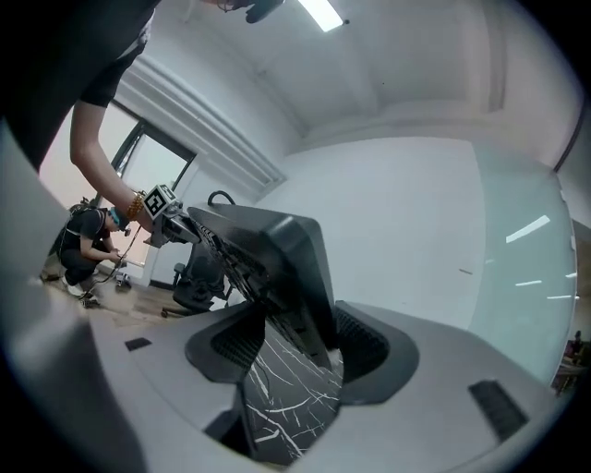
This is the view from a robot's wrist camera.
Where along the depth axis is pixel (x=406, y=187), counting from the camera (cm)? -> 84.7 cm.
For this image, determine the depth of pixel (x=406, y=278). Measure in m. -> 0.669 m.
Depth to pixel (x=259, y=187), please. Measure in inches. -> 84.1 in.
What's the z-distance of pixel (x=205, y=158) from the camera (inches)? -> 56.9 in.
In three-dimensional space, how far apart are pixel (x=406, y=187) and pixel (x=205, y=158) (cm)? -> 215.6 cm.
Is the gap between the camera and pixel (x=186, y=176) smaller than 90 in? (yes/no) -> Yes.
